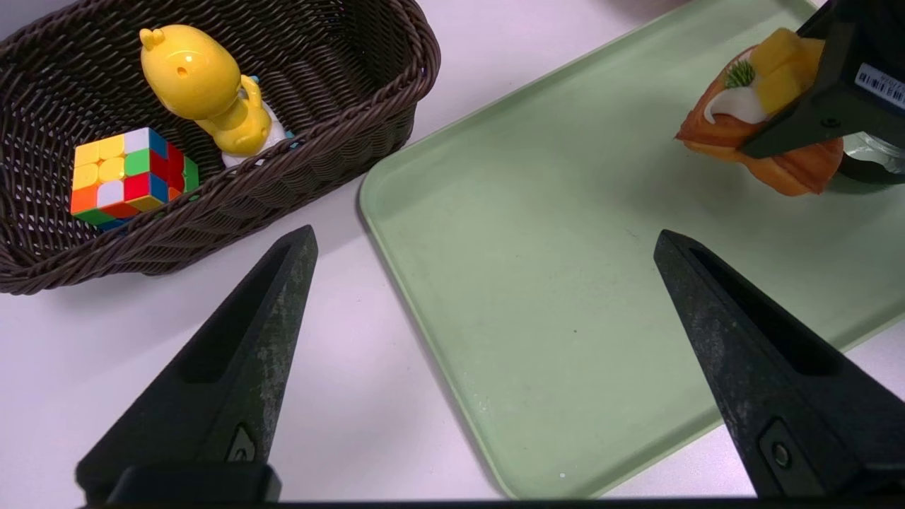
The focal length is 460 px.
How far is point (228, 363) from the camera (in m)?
0.076
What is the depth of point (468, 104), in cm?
37.8
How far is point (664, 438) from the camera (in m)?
0.270
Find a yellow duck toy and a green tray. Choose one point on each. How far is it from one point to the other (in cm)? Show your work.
Yellow duck toy: at (196, 80), depth ≈ 26.4 cm
Green tray: at (520, 209), depth ≈ 33.6 cm
Gap across the image ≈ 21.1 cm
Depth gap = 33.6 - 26.4 = 7.2 cm
Distance = sqrt(gap across the image^2 + depth gap^2) = sqrt(21.1^2 + 7.2^2) = 22.3 cm
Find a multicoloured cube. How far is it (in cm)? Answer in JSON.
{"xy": [133, 172], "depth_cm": 30.3}
